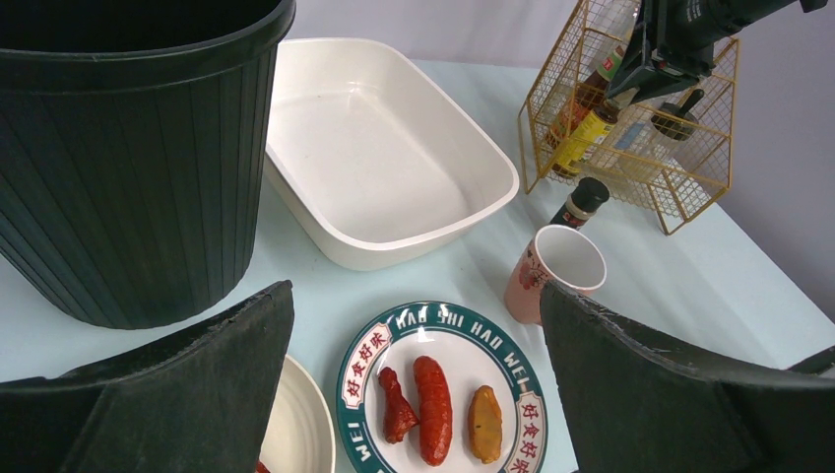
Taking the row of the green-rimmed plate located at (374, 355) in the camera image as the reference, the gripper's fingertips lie above it.
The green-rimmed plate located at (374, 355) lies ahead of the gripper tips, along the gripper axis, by 9.2cm.
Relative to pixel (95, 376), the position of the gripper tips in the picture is higher.
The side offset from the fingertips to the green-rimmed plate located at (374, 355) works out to 4.2cm left.
